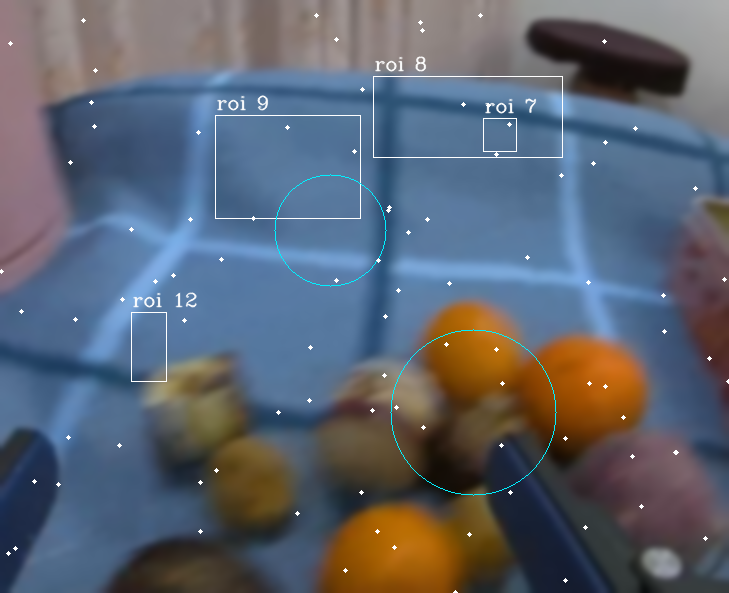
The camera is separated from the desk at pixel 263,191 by 306 mm.
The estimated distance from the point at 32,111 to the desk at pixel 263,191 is 129 mm.
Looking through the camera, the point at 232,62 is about 1200 mm away.
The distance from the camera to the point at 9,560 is 78 mm.
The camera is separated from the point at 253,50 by 1264 mm.
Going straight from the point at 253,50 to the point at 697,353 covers 1248 mm.
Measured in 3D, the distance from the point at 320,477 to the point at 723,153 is 314 mm.
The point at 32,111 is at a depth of 249 mm.
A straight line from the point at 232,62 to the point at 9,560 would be 1272 mm long.
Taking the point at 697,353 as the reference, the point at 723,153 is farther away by 70 mm.
